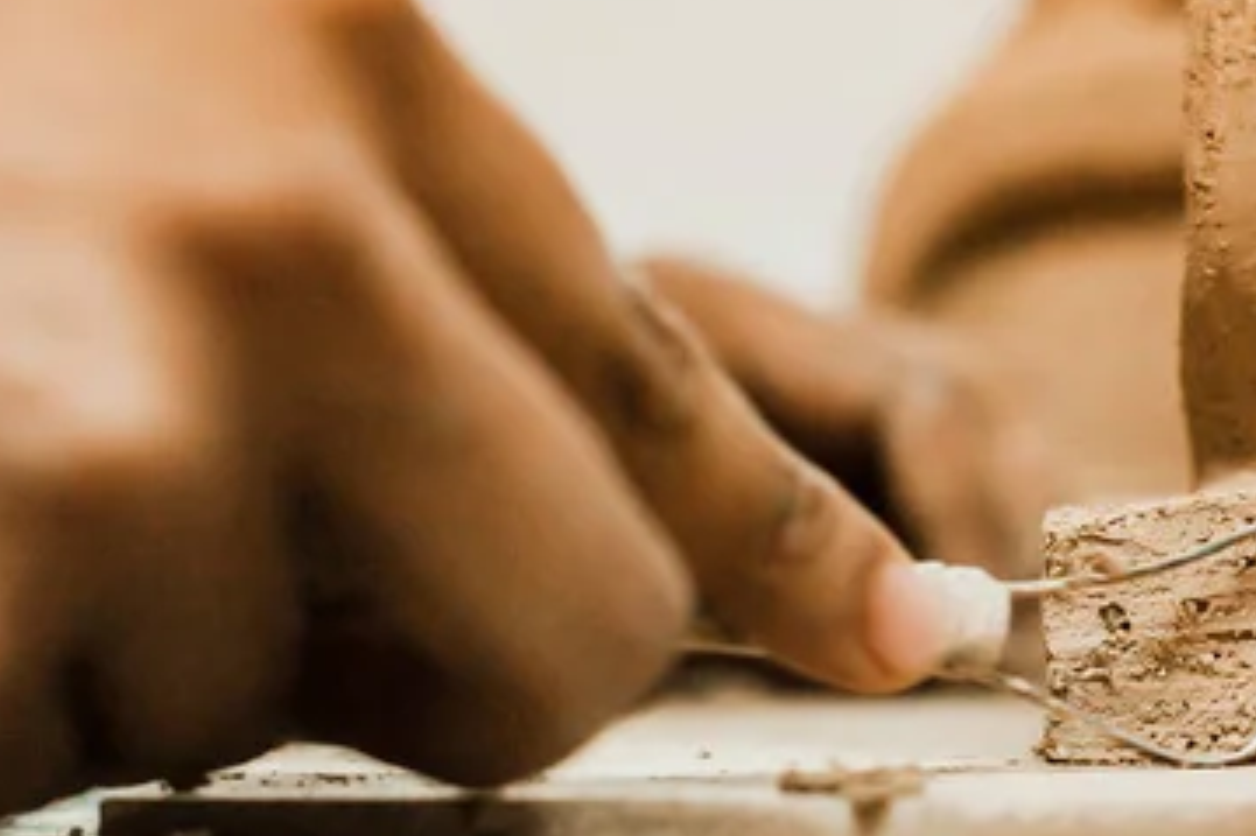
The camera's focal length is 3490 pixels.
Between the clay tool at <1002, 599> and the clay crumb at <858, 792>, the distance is 5.5 centimetres.
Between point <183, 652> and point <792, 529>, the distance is 7.3 centimetres.
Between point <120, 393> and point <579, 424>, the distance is 5.0 centimetres.
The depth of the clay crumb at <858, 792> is 38.7 centimetres.
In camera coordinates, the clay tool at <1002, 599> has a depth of 43.5 centimetres.
